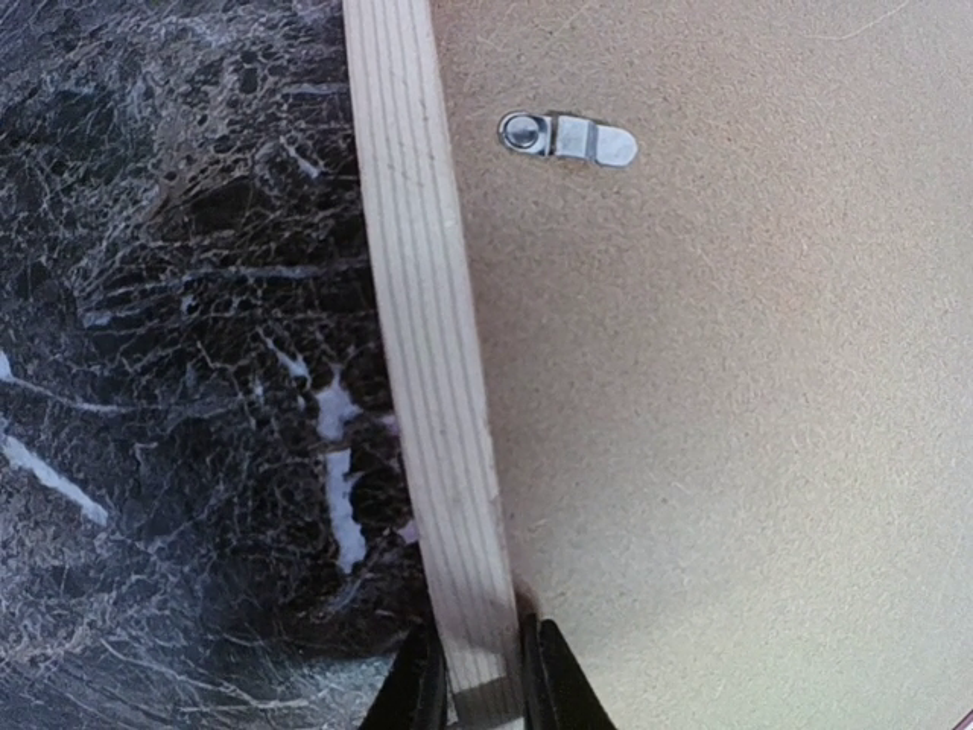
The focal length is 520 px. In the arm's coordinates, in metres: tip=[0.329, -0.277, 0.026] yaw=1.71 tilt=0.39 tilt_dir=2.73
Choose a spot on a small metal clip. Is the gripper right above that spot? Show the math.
Small metal clip: at (575, 137)
Where the gripper would land: (474, 616)
Gap right in the picture ≈ 0.022 m
Gap up in the picture ≈ 0.099 m
Picture right, in the arm's axes = (cos(yaw), sin(yaw)) = (cos(1.71), sin(1.71)) = (-0.139, 0.990)
Picture up, in the arm's axes = (-sin(yaw), cos(yaw)) = (-0.990, -0.139)
Move = gap right * picture right + gap up * picture up = 0.022 * (-0.139, 0.990) + 0.099 * (-0.990, -0.139) = (-0.101, 0.008) m
Goal = tip + move = (0.329, -0.277) + (-0.101, 0.008) = (0.228, -0.269) m
Distance to move = sqrt((-0.101)^2 + 0.008^2) = 0.101 m
Lined up (within 0.02 m)? 0.101 >= 0.02, so no
